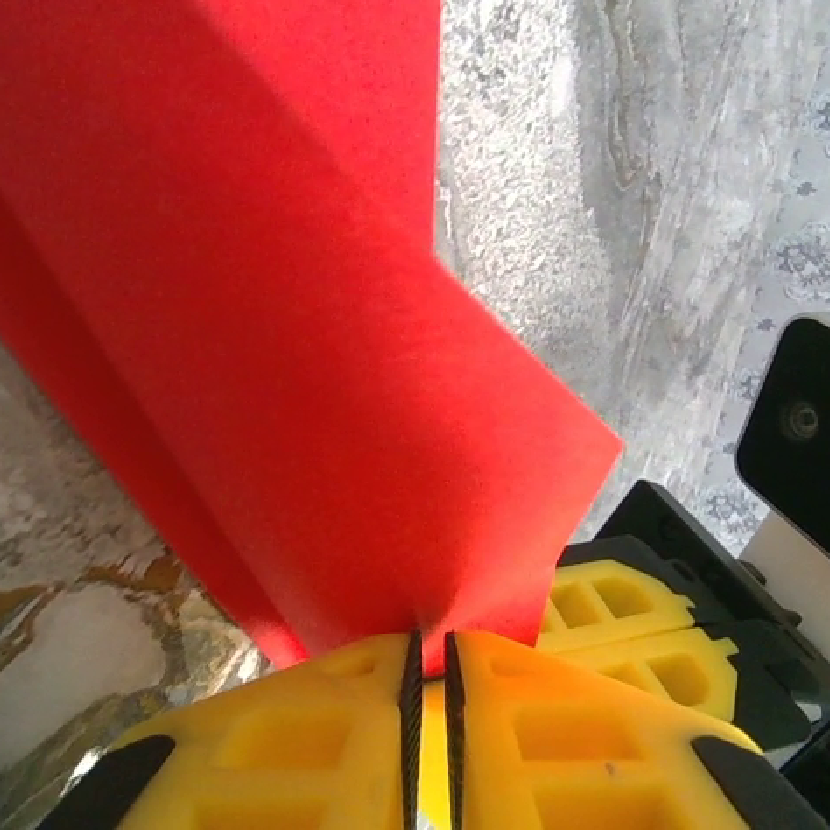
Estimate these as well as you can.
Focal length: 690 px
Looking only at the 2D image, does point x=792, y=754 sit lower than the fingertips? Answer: yes
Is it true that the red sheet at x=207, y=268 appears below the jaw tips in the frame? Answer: no
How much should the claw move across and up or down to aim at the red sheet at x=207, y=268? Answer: left by 2.1 cm; up by 5.6 cm
